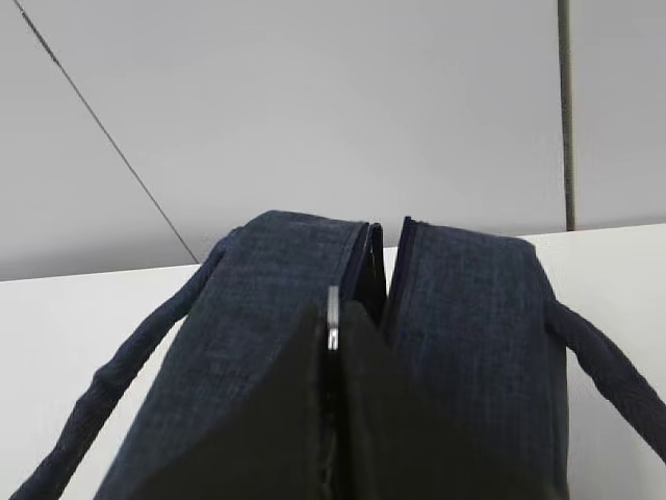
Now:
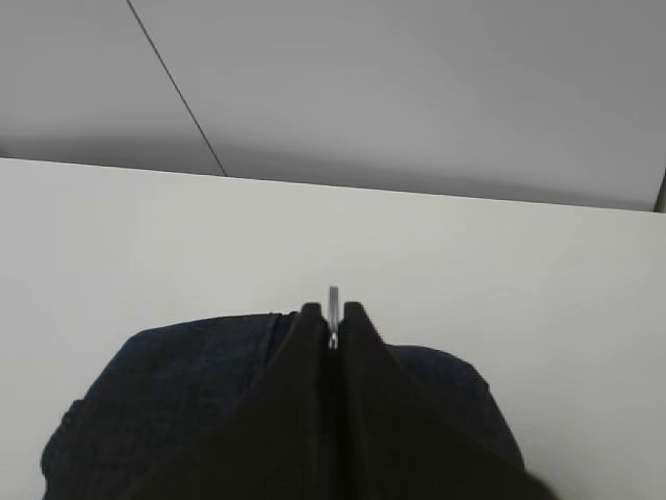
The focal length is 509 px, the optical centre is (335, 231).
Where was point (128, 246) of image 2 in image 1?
[110, 338]
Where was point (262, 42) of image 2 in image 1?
[218, 137]
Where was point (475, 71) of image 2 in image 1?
[399, 136]
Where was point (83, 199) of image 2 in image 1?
[62, 303]
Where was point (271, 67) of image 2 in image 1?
[227, 157]
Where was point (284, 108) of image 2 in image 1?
[243, 191]
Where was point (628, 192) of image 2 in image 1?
[549, 220]
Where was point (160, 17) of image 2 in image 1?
[126, 128]
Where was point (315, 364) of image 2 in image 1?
on the gripper
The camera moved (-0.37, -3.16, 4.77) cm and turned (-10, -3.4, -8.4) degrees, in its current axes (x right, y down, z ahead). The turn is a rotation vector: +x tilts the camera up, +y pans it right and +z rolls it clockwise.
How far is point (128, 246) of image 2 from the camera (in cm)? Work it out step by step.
Match in image 1: (110, 338)
Lens distortion: small
With the camera's turn undone = (110, 338) rotated by (10, 3.4, 8.4) degrees = (142, 216)
Shift in y = 216 - 246 = -30 px
Pixels from centre = 216 - 231 = -15 px
Depth = (focal length × move down - pixels from centre × move ahead) / shift = (509 × (-3.16) - (-15) × 4.77) / (-30) = (-1608.44 - (-71.55)) / (-30) = -1536.89 / (-30) = 51.2 cm
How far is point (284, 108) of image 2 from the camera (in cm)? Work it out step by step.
Match in image 1: (243, 191)
Lens distortion: small
With the camera's turn undone = (243, 191) rotated by (10, 3.4, 8.4) degrees = (285, 89)
Shift in y = 89 - 108 = -19 px
Pixels from centre = 89 - 231 = -142 px
Depth = (focal length × move down - pixels from centre × move ahead) / shift = (509 × (-3.16) - (-142) × 4.77) / (-19) = (-1608.44 - (-677.34)) / (-19) = -931.1 / (-19) = 49.0 cm
